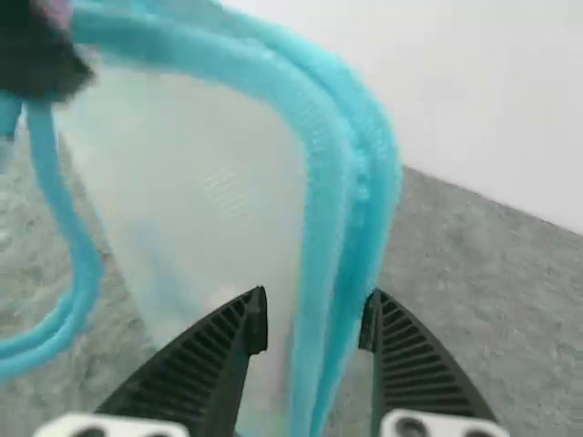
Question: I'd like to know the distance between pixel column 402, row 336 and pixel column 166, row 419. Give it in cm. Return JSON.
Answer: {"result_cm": 5.8}

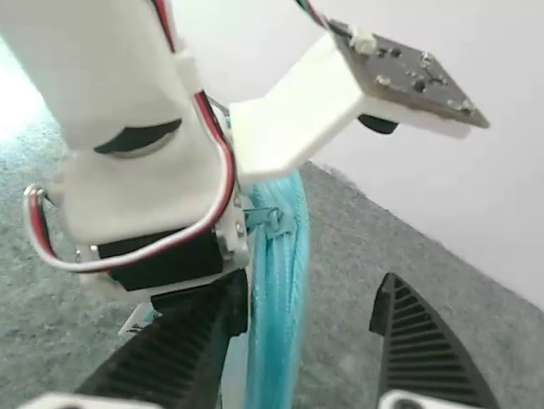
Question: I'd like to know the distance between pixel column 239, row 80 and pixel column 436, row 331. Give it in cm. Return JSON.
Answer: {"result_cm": 55.3}

